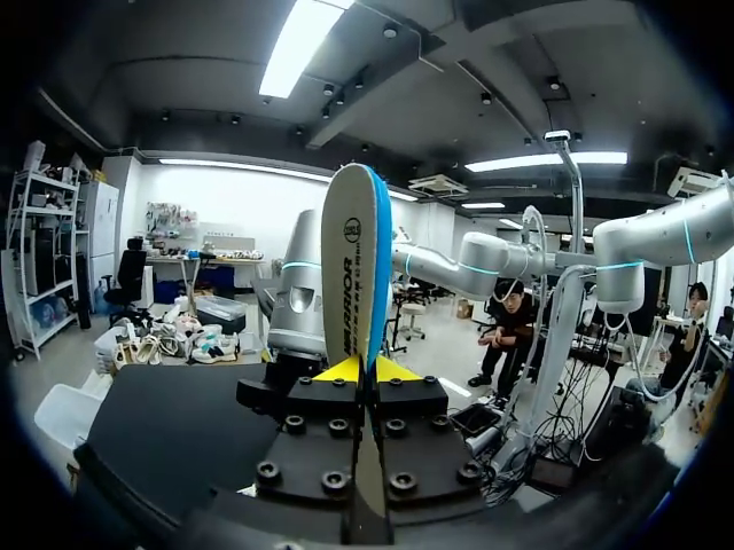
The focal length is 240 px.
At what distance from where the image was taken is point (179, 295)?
3289 millimetres

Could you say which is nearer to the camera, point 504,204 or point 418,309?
point 418,309

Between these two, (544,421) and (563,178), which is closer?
(544,421)

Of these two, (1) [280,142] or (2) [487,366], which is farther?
(1) [280,142]

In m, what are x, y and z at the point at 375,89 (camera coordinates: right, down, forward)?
(0.074, -2.088, 2.260)

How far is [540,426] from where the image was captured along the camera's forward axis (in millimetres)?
742

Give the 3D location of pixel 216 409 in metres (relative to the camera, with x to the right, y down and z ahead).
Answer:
(-0.384, 0.354, 0.442)

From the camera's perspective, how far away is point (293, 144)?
163.38 inches

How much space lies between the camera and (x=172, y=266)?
11.102 feet

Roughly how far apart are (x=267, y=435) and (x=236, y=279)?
4.526 metres

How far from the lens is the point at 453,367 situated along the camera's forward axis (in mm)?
2343

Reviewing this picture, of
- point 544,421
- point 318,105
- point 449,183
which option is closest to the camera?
point 544,421

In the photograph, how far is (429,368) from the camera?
231.3 cm

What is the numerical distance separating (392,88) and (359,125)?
1.955 m

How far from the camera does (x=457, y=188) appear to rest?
16.334 ft

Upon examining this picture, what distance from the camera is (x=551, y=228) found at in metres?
5.228

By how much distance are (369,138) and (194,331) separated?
4.683 metres

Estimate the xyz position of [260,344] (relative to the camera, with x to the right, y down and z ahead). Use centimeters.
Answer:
(-103.1, 71.8, 207.0)

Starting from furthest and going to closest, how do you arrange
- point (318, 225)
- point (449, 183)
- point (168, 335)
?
point (449, 183) > point (168, 335) > point (318, 225)

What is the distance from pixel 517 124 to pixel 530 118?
1.192 feet

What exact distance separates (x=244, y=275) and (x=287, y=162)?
2.370 m

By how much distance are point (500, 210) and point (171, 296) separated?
7766 mm

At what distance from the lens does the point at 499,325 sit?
72.22 inches
